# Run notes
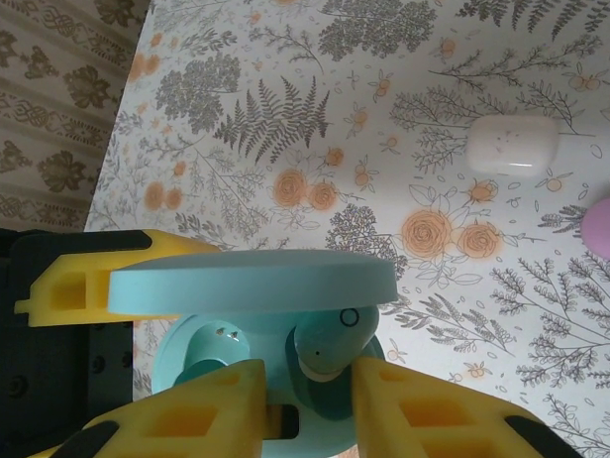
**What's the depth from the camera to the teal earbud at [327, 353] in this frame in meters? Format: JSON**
{"answer_m": 0.088}

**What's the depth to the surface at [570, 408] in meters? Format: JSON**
{"answer_m": 0.254}

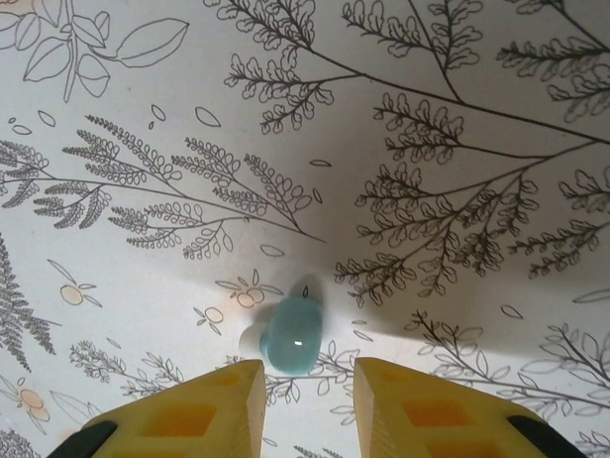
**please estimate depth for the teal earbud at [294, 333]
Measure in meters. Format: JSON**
{"answer_m": 0.099}

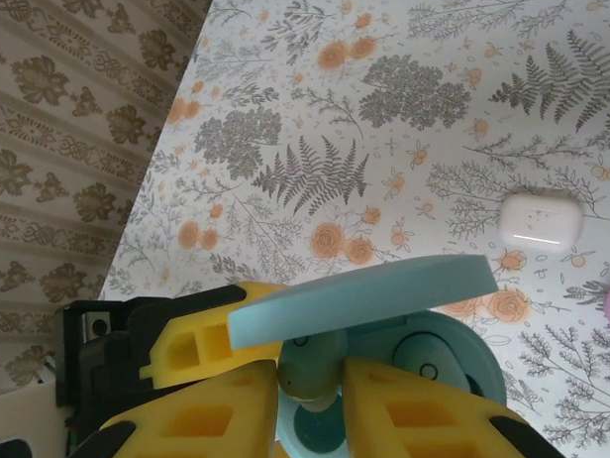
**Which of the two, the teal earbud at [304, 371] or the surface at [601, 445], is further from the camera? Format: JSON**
{"answer": "surface at [601, 445]"}

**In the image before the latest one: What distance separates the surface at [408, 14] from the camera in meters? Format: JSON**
{"answer_m": 0.074}

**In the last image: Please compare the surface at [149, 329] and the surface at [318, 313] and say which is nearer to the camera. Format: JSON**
{"answer": "surface at [318, 313]"}

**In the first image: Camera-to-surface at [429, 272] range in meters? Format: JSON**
{"answer_m": 0.315}

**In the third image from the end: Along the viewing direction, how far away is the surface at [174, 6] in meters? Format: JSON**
{"answer_m": 0.557}

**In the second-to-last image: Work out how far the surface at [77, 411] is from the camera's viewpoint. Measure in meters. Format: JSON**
{"answer_m": 0.154}

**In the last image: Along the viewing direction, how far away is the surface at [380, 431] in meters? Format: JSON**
{"answer_m": 0.060}

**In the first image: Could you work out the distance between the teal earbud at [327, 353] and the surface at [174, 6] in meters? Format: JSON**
{"answer_m": 0.618}

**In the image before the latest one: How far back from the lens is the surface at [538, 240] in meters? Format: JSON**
{"answer_m": 0.085}

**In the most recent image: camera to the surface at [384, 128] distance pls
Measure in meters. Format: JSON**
{"answer_m": 0.428}

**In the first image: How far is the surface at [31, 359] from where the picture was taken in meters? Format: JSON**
{"answer_m": 0.123}

